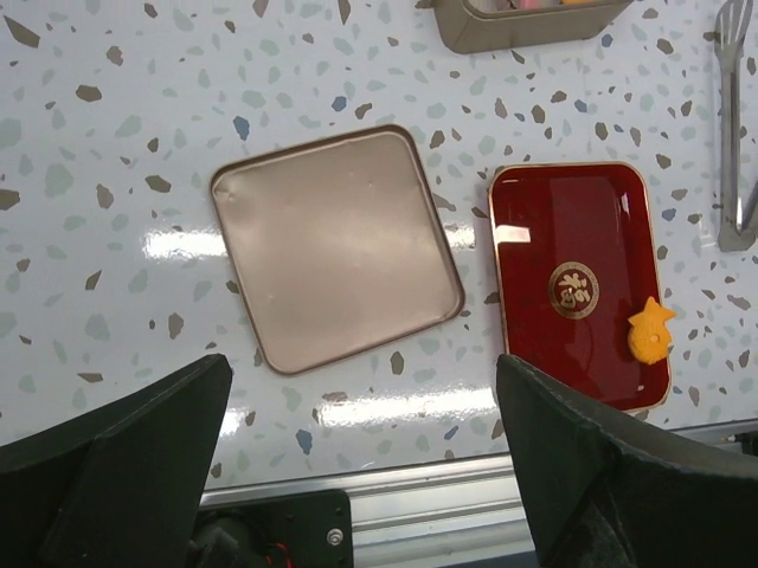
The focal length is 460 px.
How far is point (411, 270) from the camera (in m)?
0.41
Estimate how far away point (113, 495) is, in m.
0.08
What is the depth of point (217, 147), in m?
0.39
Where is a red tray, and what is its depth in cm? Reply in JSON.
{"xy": [572, 236], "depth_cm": 44.9}
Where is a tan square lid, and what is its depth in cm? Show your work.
Position in the image: (338, 247)
Opposite edges: (303, 145), (371, 347)
Size in the image = sqrt((371 - 303)^2 + (347 - 145)^2) = 213 px
True size: about 18.7 cm
Depth = focal length * true size / size in the image = 460 * 18.7 / 213 = 40.4 cm
